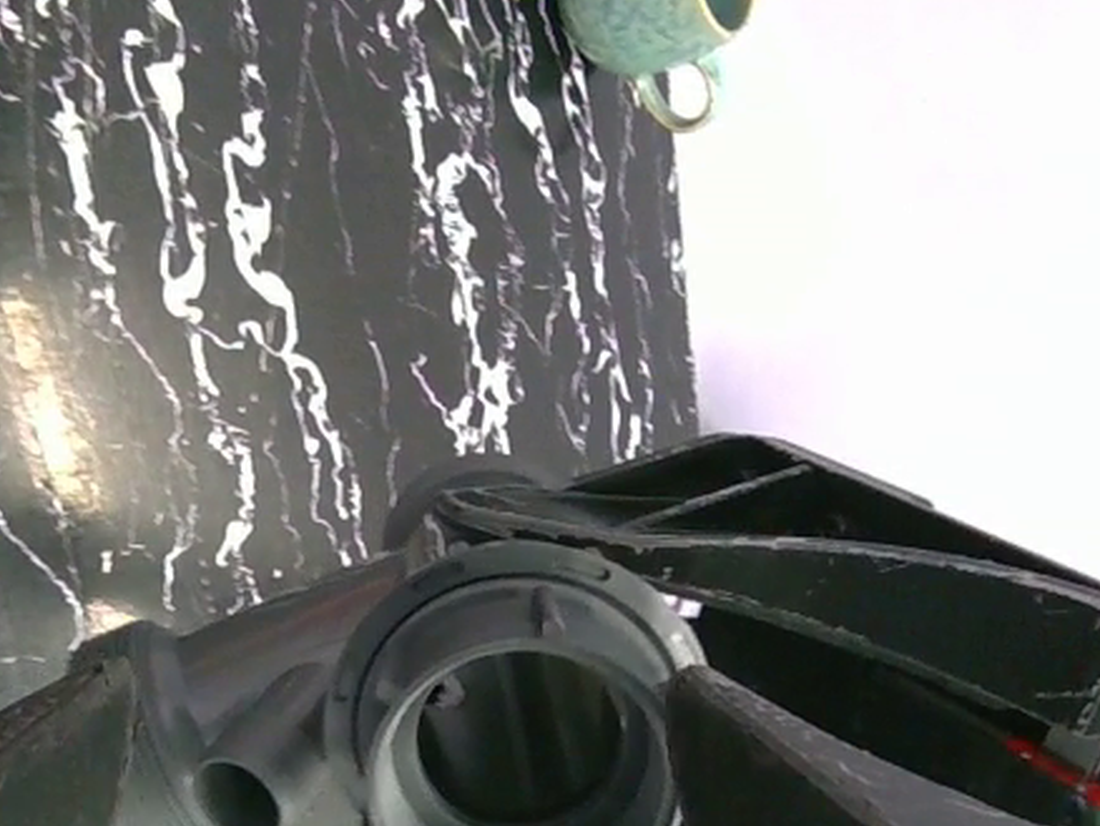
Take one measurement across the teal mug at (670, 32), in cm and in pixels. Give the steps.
True size ~ 9.0 cm
Endpoints: (568, 32), (734, 32)
Size in pixels = 734 - 568 = 166 px
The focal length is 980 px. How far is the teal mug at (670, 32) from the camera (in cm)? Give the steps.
Depth = focal length * true size / size in pixels = 980 * 9.0 / 166 = 53.1 cm
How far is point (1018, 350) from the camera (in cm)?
63.6
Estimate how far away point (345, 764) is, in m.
0.16
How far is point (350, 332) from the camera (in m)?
0.45
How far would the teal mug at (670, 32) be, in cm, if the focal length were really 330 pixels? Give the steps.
Depth = focal length * true size / size in pixels = 330 * 9.0 / 166 = 17.9 cm
